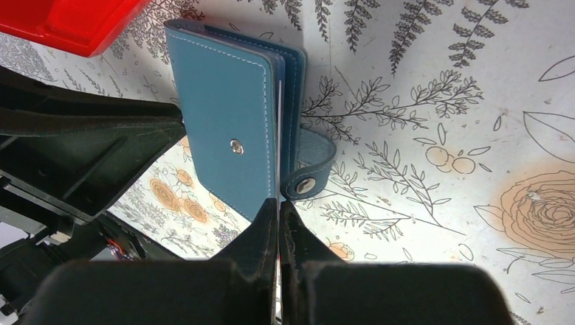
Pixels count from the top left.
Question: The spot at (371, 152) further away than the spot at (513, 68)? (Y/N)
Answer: Y

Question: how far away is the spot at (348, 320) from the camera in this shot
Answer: 3.0 centimetres

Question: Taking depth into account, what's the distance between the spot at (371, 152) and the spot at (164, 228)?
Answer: 28.9 centimetres

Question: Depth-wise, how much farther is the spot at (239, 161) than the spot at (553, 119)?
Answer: 5.9 centimetres

